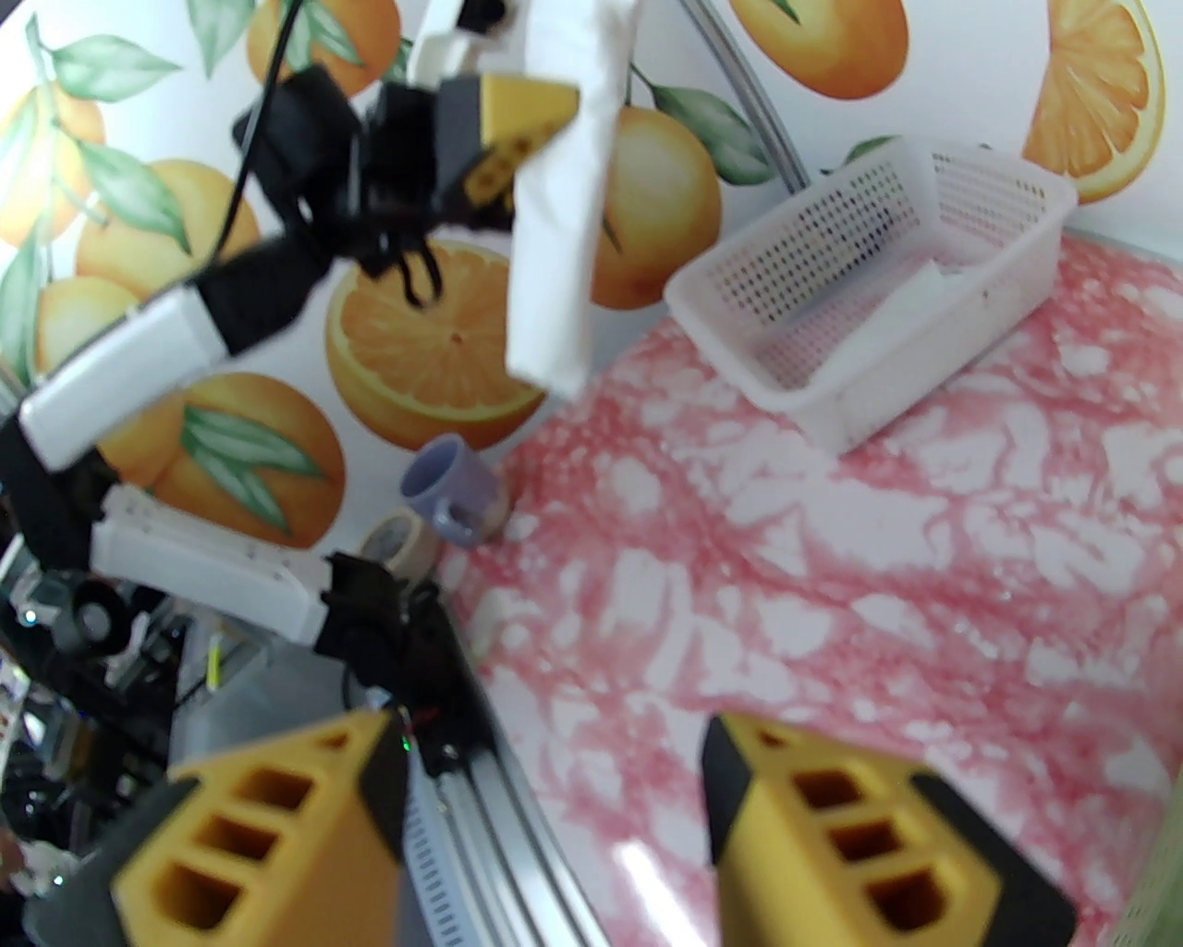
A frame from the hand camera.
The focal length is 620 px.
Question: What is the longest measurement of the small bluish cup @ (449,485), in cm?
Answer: The estimate for the length of the small bluish cup @ (449,485) is 12.2 cm.

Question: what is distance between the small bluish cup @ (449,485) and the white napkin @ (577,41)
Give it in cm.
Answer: The distance separating the small bluish cup @ (449,485) and the white napkin @ (577,41) is roughly 44.7 cm.

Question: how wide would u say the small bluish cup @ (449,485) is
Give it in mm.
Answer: The span of the small bluish cup @ (449,485) from edge to edge is 85 mm.

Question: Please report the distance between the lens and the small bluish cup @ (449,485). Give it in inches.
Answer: Measured from the camera, the small bluish cup @ (449,485) is 23.2 in away.

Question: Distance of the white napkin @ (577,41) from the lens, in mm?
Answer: Relative to the camera, the white napkin @ (577,41) sits at a depth of 202 mm.

